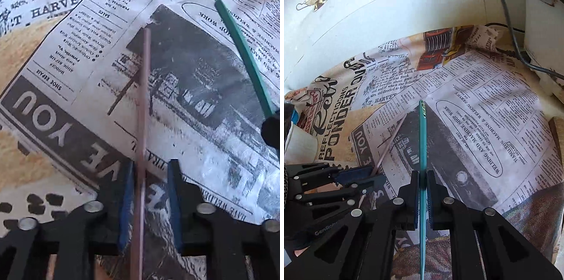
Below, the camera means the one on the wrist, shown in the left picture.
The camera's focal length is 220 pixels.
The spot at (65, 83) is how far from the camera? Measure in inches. 5.1
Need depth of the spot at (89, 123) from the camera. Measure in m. 0.130
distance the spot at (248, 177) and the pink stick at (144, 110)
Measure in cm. 8.8
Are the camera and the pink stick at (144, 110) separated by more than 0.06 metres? Yes.
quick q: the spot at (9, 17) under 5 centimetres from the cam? No.
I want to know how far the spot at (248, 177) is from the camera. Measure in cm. 14.2
